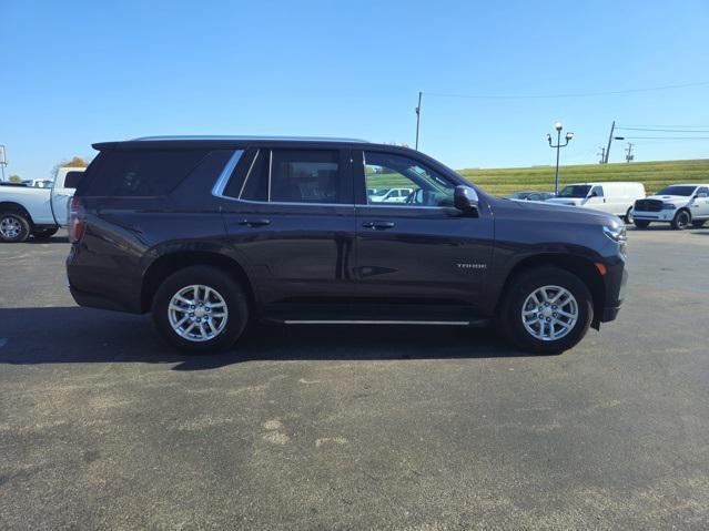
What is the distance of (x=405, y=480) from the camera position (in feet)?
9.29

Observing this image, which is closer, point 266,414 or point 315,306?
point 266,414

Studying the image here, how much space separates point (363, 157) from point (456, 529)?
334 cm

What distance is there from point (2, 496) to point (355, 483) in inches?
70.7

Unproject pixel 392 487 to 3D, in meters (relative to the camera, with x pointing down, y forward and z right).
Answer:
(1.18, 2.77, 0.20)

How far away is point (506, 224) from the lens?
4.79 m

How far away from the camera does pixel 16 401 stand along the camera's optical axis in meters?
3.79

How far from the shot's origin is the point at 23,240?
1465cm

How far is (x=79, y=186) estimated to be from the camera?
4802 millimetres

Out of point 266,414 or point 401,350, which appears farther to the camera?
point 401,350

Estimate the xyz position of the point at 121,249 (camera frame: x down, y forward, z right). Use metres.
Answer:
(-0.14, 4.72, -2.11)

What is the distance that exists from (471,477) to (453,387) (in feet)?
4.22

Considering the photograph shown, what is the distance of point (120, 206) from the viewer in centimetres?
472

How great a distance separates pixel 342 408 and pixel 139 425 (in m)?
1.37

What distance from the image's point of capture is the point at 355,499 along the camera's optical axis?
2.66m

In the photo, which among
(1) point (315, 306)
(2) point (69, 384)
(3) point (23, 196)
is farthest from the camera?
(3) point (23, 196)

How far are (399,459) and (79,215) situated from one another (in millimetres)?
3620

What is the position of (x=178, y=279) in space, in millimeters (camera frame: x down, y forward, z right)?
(131, 4729, -1602)

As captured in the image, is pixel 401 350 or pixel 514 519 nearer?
pixel 514 519

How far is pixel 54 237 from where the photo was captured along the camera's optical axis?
16818 millimetres

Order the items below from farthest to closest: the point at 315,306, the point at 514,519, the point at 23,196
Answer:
the point at 23,196 > the point at 315,306 > the point at 514,519

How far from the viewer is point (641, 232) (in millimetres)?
21950

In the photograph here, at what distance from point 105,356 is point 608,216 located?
4930 millimetres
